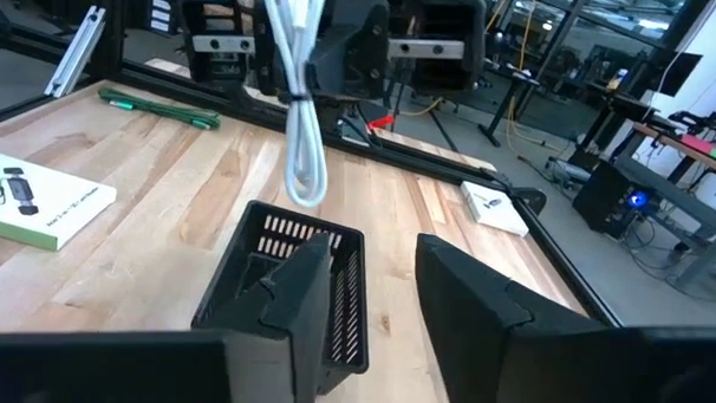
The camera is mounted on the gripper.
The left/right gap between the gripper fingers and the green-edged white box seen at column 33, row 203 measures 26.9 cm left.
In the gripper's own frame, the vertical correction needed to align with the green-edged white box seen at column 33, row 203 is 6.9 cm down.
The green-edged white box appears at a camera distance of 31.7 cm.
